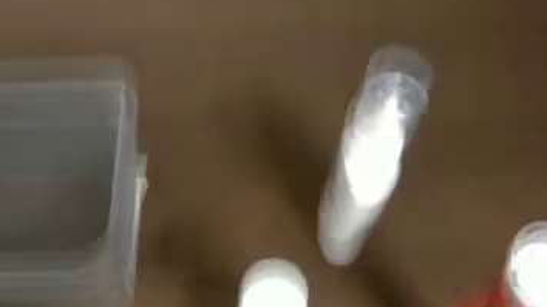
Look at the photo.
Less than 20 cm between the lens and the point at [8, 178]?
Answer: no
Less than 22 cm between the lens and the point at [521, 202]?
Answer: no
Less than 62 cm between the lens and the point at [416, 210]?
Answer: yes
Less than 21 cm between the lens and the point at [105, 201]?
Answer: no
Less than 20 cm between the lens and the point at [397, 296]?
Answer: no
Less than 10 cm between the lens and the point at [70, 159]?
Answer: no
